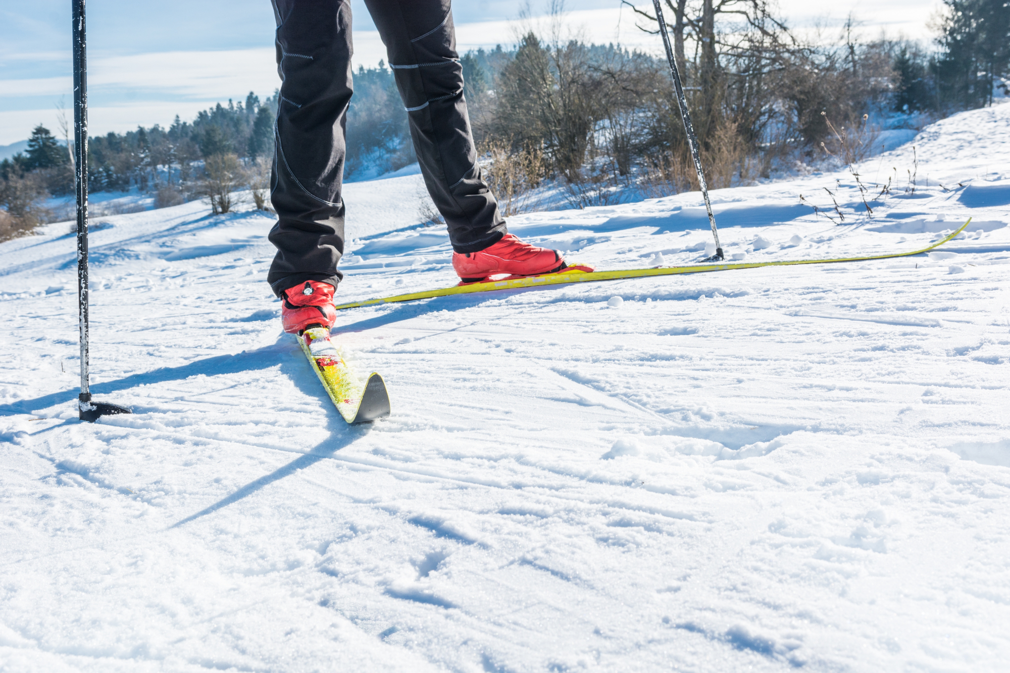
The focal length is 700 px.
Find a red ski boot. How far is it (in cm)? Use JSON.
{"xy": [507, 261], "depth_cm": 169.8}
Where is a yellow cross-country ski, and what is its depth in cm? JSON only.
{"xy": [623, 273], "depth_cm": 162.5}
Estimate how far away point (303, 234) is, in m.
1.39
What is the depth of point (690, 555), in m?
0.68
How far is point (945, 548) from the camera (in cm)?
66.0
